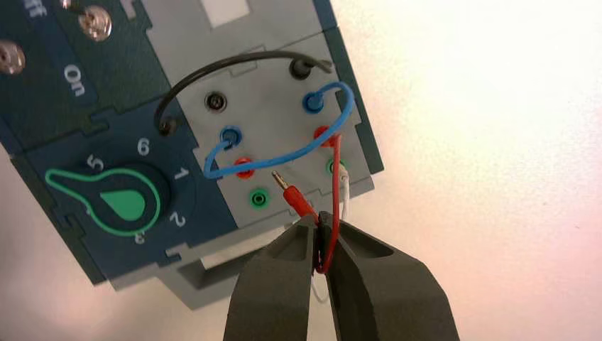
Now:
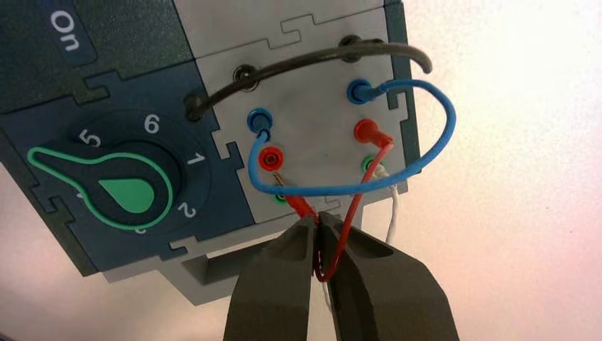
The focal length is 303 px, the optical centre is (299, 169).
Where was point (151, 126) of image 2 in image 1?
[143, 149]
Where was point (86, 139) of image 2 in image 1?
[93, 164]
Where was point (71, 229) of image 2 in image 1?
[83, 242]
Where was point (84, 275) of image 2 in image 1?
[94, 284]
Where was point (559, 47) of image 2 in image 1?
[516, 50]
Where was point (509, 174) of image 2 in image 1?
[495, 172]
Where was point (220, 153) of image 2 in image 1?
[201, 167]
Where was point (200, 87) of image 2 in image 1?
[180, 114]
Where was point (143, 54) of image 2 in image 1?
[132, 91]
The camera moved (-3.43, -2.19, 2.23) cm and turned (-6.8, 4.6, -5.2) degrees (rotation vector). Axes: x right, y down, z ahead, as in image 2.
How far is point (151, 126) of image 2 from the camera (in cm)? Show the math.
In image 1: (143, 149)
Lens distortion: small
Corrected for the turn = (143, 149) rotated by (6.8, -4.6, 5.2) degrees = (112, 94)
Shift in x = 112 − 151 = -39 px
Pixels from centre = 112 − 299 = -187 px
Depth = (focal length × move right − pixels from centre × move ahead) ÷ shift = (303 × (-3.43) − (-187) × 2.23) ÷ (-39) = (-1039.29 − (-417.01)) ÷ (-39) = -622.28 ÷ (-39) = 16.0 cm
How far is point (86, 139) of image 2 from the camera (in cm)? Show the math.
In image 1: (93, 164)
Lens distortion: small
Corrected for the turn = (93, 164) rotated by (6.8, -4.6, 5.2) degrees = (55, 105)
Shift in y = 105 − 139 = -34 px
Pixels from centre = 105 − 169 = -64 px
Depth = (focal length × move down − pixels from centre × move ahead) ÷ shift = (303 × (-2.19) − (-64) × 2.23) ÷ (-34) = (-663.57 − (-142.72)) ÷ (-34) = -520.85 ÷ (-34) = 15.3 cm
